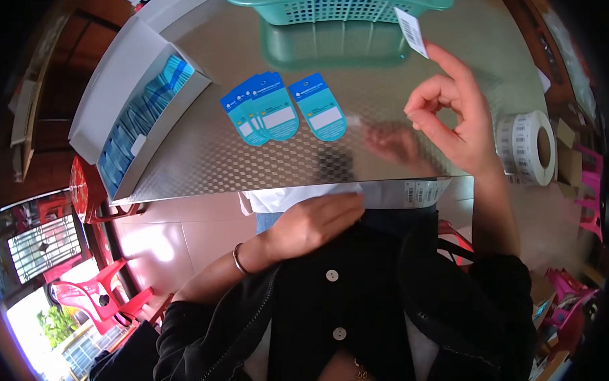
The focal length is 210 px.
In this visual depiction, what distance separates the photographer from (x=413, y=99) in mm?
149

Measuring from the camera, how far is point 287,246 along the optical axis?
0.854ft

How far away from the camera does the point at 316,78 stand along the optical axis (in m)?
0.249

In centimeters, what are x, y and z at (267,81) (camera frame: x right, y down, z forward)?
(-4.9, -14.7, 24.7)

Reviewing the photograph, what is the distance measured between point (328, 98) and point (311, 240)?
184 millimetres

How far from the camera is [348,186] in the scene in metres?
0.334

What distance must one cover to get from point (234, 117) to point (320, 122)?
11.7 cm

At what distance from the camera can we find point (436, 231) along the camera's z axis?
1.213 ft

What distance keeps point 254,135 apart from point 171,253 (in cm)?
110.5

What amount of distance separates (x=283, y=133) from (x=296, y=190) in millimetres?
127

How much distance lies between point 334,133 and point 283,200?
0.167 metres

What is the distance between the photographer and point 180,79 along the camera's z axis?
0.235m

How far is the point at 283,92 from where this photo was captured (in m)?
0.251

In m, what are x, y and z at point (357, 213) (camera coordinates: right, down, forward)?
(0.069, 0.029, 0.263)

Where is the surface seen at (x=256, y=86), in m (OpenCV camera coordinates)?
(-0.065, -0.142, 0.248)

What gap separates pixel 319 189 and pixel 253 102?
0.171 meters

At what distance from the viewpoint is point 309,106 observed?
256mm

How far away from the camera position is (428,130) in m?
0.142
